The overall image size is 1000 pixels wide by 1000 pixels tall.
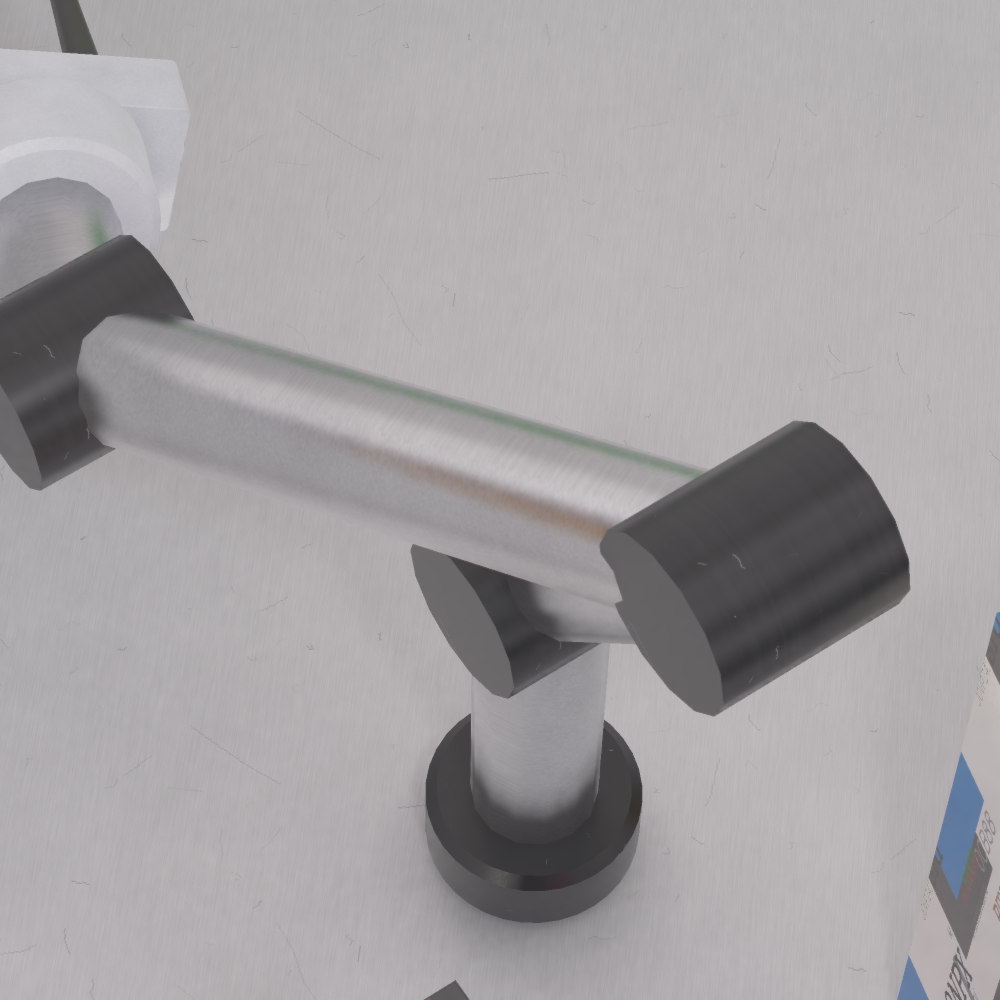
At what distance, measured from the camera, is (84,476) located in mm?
1481

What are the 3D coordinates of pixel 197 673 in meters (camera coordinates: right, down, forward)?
(-0.111, 0.064, 1.439)

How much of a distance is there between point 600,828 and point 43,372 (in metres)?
0.289

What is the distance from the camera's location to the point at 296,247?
5.036 feet

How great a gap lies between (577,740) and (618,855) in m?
0.080

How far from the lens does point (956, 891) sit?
1.244 meters

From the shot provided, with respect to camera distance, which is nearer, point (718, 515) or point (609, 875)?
point (718, 515)

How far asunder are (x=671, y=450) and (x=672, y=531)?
17.29 inches

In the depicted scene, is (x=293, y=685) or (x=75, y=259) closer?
(x=75, y=259)

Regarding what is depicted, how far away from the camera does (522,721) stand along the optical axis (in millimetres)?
1287

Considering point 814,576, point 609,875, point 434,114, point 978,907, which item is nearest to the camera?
point 814,576

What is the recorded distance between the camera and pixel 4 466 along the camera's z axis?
4.865 ft

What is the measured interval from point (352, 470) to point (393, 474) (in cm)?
1.6

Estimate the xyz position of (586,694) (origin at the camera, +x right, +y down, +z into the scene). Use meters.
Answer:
(0.028, 0.064, 1.282)

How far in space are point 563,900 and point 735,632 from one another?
0.346 metres

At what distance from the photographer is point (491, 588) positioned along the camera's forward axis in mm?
1208

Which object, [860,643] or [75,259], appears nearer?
[75,259]

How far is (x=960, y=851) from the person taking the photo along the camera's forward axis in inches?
48.24

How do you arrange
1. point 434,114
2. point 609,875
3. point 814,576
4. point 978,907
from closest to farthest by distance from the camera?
1. point 814,576
2. point 978,907
3. point 609,875
4. point 434,114

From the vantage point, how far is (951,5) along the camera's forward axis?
1599mm

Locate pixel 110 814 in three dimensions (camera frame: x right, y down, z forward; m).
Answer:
(-0.141, 0.113, 1.410)

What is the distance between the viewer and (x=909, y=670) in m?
1.444

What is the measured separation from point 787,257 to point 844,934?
28.9 centimetres
